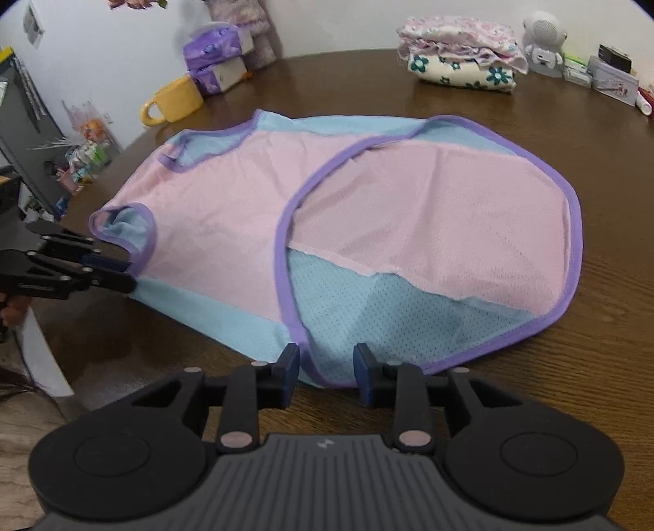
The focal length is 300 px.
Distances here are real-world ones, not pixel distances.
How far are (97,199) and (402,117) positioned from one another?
0.523 meters

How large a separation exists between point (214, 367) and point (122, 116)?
1629mm

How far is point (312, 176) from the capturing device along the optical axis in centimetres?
27.2

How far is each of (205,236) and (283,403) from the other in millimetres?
212

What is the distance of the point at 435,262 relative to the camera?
0.191 meters

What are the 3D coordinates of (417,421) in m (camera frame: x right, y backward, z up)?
(0.021, -0.062, -0.034)

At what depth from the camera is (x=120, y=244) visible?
299 mm

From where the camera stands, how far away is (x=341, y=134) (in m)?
0.304

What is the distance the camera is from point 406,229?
0.698 ft

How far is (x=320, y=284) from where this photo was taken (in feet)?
0.667

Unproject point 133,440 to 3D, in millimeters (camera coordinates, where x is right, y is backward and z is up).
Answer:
(-40, -47, -34)

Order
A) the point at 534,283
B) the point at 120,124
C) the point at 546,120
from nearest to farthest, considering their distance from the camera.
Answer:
1. the point at 534,283
2. the point at 546,120
3. the point at 120,124

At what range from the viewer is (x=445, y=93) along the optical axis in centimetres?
33.7

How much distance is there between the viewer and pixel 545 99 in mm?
301

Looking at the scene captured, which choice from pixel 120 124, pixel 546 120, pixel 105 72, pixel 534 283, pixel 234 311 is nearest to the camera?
pixel 534 283

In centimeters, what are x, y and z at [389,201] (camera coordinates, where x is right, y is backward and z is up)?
(4.8, -23.2, 5.9)

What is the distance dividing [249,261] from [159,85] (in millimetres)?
1176

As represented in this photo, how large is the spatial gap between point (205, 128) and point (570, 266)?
52.9 cm

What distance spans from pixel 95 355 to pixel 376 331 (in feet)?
0.831

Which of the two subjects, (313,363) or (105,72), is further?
(105,72)

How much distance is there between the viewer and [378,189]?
0.797 feet

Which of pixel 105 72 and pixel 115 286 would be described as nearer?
pixel 115 286

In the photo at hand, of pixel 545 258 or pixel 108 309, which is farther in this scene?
pixel 108 309
